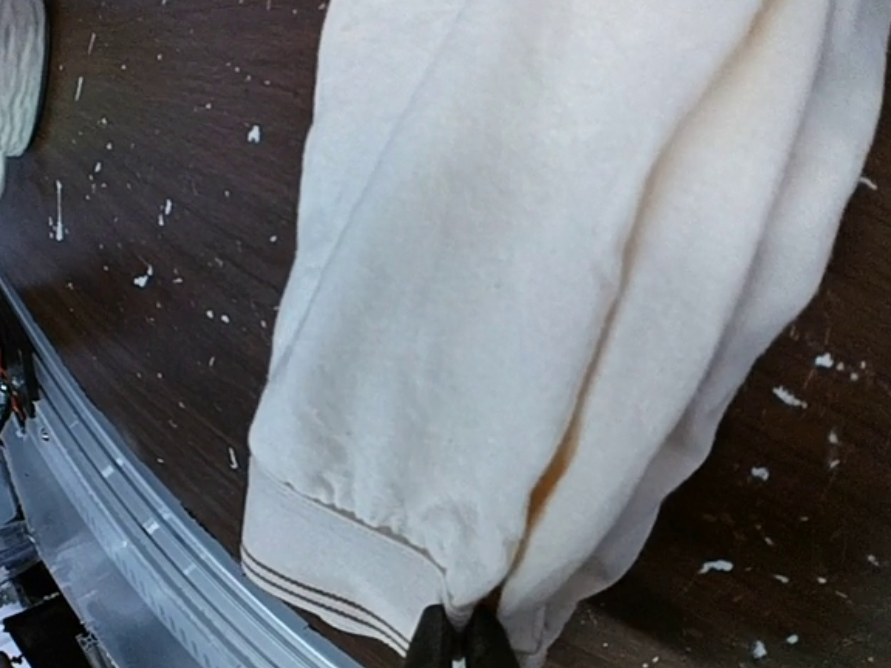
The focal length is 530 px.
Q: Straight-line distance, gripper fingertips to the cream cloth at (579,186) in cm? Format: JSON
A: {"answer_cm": 8.2}
